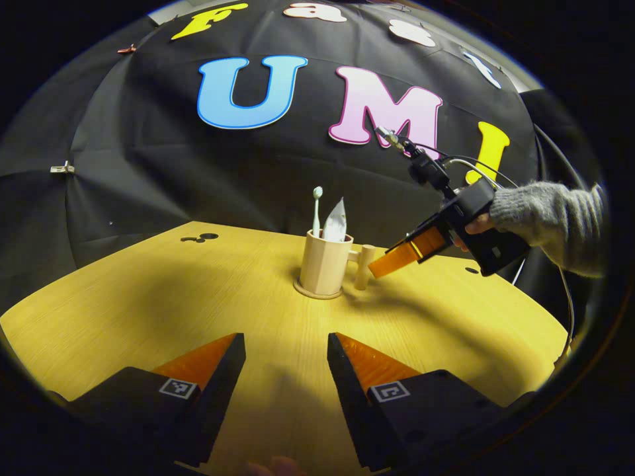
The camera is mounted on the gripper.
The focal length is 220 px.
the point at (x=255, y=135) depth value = 19.9 in
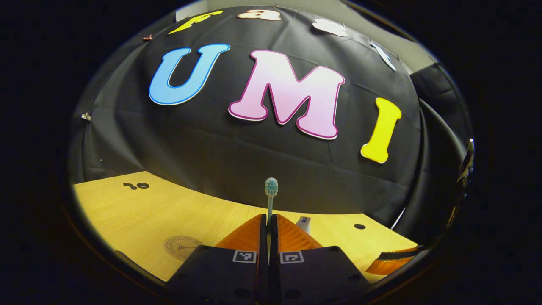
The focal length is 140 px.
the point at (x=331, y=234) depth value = 13.1 in
